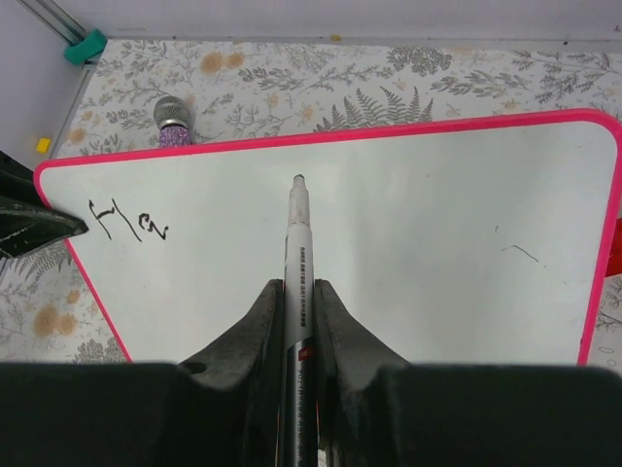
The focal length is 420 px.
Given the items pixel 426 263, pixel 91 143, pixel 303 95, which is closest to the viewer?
pixel 426 263

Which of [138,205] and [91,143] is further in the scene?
[91,143]

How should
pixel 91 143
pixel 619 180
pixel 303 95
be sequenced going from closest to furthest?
pixel 619 180 → pixel 303 95 → pixel 91 143

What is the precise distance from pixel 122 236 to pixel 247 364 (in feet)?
1.028

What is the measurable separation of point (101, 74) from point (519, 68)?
0.645 metres

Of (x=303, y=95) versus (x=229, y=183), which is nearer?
(x=229, y=183)

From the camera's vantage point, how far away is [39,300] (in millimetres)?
604

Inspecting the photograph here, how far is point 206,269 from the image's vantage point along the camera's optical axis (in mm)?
345

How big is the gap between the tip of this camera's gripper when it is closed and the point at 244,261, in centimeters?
18.7

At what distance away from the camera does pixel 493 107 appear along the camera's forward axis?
1.597 ft

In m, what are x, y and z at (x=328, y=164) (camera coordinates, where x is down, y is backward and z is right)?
(-0.043, -0.267, 0.011)

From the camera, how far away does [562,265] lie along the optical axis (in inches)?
10.27

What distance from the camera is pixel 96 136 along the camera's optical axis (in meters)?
0.669

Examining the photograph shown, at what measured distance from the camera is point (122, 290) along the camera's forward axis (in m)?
0.388

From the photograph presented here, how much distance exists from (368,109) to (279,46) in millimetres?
181

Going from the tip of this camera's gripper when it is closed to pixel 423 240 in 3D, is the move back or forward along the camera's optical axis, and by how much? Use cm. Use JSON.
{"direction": "forward", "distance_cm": 12.9}

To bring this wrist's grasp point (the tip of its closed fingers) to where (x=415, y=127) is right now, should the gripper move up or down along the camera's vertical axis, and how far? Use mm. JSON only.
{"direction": "up", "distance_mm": 80}

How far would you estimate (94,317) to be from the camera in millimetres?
565

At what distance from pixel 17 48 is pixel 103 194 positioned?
1.801 ft

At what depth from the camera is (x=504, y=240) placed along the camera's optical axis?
0.263 meters

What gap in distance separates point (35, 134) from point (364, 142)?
725mm

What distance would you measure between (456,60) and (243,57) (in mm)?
301

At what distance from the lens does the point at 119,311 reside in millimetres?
407

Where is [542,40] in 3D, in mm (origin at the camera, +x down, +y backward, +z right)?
(-230, -505, 276)

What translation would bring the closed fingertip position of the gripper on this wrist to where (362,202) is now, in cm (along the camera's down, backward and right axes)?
(-4.0, -12.6, 3.7)

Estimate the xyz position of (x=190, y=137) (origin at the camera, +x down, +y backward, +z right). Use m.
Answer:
(-0.136, -0.593, -0.172)
